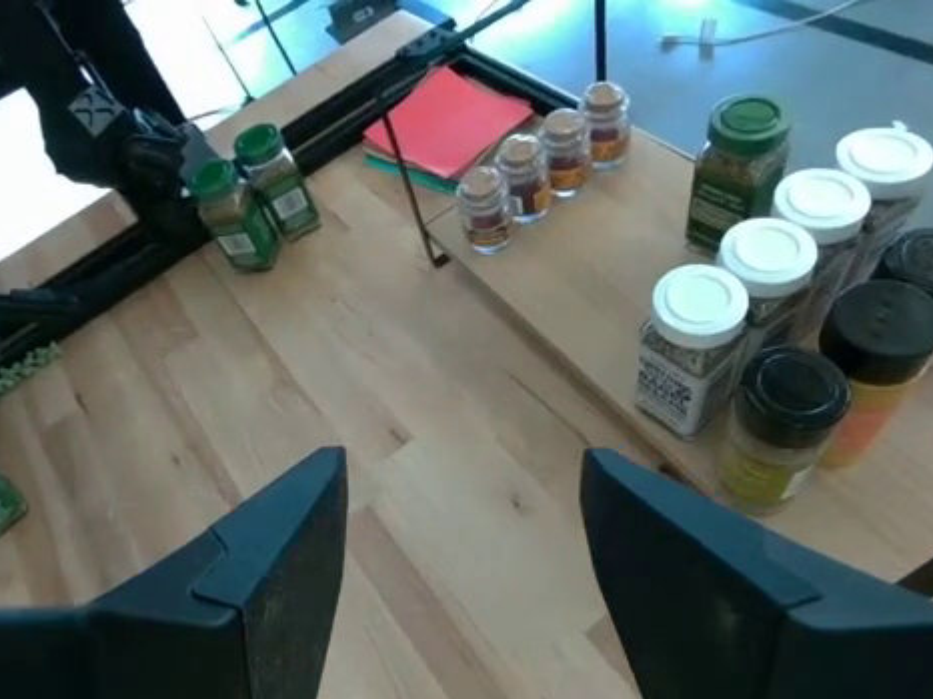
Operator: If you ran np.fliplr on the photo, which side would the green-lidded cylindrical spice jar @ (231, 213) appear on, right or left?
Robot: right
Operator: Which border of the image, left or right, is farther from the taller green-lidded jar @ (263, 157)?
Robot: right
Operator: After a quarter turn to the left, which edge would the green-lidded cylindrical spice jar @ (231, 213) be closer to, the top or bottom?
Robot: bottom
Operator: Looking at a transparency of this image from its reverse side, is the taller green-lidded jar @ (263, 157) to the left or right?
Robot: right
